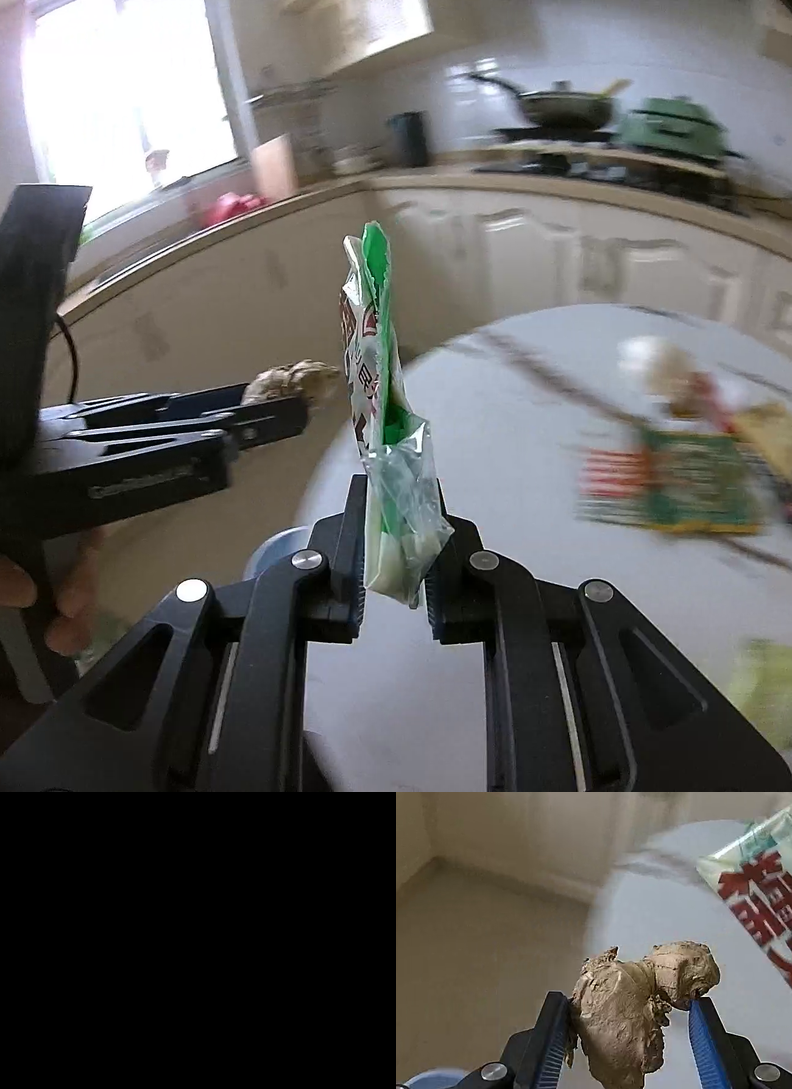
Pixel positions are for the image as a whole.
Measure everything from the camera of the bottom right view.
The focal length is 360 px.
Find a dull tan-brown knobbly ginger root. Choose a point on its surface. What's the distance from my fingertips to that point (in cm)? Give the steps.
Where the fingertips would meet: pixel (628, 1010), depth ≈ 13.1 cm
Dull tan-brown knobbly ginger root: pixel (626, 1028), depth ≈ 10.8 cm
Forward = object depth - fingertip depth = 10.8 - 13.1 = -2.3 cm
Right of the fingertips ≈ 0.0 cm
Down from the fingertips ≈ 0.0 cm
Straight-line distance = √(forward² + right² + down²) = √((-2.3)² + 0.0² + 0.0²) = 2.3 cm
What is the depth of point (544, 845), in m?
1.051
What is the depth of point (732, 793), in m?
0.813
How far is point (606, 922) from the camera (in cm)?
27.2
